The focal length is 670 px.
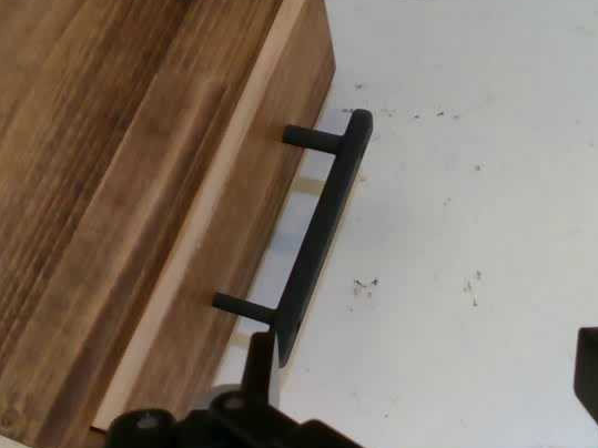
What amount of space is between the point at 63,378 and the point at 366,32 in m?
0.376

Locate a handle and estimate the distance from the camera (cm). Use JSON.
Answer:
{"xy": [324, 234], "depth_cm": 41.2}

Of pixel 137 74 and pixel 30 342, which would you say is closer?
pixel 30 342

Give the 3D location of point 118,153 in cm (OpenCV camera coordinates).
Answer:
(-10.3, -4.0, 38.5)

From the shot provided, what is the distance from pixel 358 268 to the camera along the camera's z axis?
0.475m

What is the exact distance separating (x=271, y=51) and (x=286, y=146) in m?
0.074

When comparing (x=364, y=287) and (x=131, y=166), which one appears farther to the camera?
(x=364, y=287)

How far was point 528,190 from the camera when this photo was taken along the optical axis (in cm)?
47.7

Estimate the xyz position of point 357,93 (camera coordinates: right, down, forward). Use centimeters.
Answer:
(4.8, -10.6, 54.4)

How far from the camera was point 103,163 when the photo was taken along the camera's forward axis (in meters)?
0.384

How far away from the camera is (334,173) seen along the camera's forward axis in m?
0.429

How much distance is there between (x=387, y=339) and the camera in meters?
0.447

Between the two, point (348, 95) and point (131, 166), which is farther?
point (348, 95)

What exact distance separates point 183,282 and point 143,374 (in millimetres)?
53

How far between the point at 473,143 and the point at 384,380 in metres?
0.191

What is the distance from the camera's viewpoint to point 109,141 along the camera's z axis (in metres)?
0.390

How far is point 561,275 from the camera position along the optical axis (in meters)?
0.444

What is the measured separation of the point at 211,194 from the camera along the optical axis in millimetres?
383
